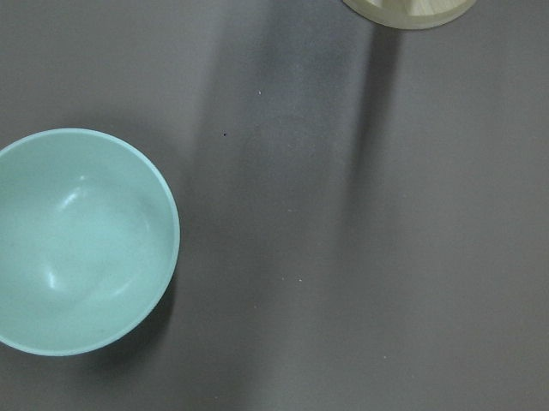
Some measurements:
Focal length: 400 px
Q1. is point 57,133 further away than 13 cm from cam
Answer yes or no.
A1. Yes

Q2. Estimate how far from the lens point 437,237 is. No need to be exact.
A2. 31 cm

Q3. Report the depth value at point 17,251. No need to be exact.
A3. 27 cm

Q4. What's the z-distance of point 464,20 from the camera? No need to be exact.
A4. 33 cm

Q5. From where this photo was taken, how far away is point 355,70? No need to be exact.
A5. 32 cm

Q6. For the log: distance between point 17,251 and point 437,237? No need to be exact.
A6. 30 cm

